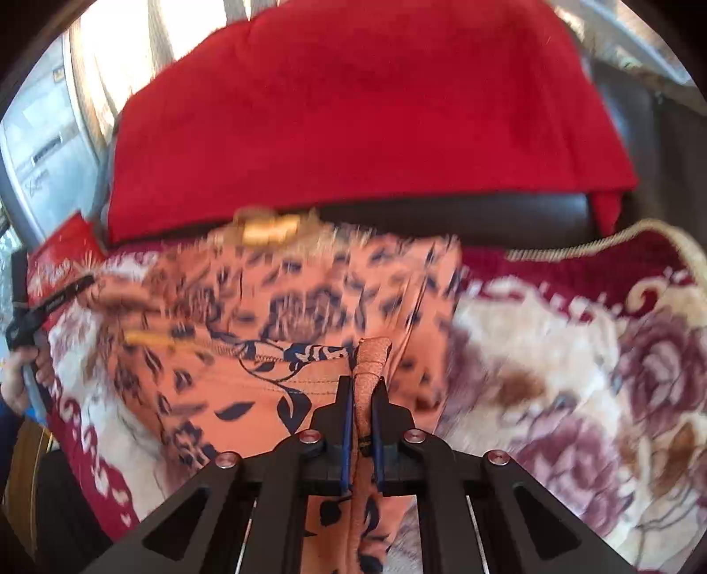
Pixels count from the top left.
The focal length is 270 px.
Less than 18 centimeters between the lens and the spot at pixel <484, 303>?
No.
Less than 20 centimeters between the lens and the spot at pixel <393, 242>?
No.
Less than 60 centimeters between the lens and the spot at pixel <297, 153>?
Yes.
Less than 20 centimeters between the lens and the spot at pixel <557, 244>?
No.
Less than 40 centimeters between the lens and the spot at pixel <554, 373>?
Yes.
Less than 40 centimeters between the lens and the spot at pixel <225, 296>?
Yes.
